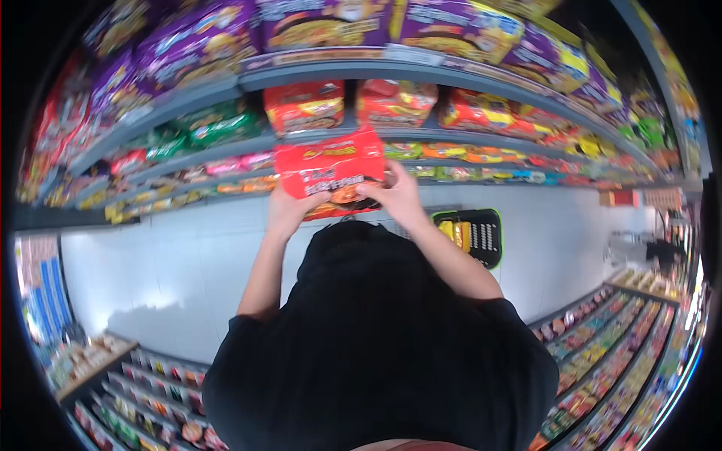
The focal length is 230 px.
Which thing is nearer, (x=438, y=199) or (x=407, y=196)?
(x=407, y=196)

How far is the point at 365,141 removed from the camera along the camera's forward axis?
412 mm

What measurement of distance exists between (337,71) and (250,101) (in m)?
0.242

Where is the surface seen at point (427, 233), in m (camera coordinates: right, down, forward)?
(0.115, 0.006, 0.425)

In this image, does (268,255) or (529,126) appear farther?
(529,126)

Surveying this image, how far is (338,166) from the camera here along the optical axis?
40.0 cm

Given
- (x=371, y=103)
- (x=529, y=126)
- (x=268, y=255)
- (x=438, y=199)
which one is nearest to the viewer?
(x=268, y=255)

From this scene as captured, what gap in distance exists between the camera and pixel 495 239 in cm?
130.0

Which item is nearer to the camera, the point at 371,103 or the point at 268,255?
the point at 268,255

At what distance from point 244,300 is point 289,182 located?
0.252m

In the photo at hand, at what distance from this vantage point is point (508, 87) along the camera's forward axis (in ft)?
1.261

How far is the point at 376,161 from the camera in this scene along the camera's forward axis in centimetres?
40.8

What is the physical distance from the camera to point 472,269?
0.413m

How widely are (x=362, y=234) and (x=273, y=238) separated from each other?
0.203m

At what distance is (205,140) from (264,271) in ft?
1.491

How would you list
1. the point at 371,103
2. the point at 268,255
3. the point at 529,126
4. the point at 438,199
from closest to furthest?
the point at 268,255 < the point at 371,103 < the point at 529,126 < the point at 438,199

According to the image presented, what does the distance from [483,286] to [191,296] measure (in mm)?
2100

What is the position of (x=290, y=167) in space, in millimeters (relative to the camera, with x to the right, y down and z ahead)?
(-139, -115, 396)

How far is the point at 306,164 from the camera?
0.398 metres

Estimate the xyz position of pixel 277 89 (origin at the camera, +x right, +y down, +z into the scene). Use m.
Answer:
(-0.223, -0.352, 0.471)

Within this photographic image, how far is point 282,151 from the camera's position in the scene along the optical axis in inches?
16.57

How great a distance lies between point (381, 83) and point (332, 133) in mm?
219

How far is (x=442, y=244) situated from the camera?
16.51 inches
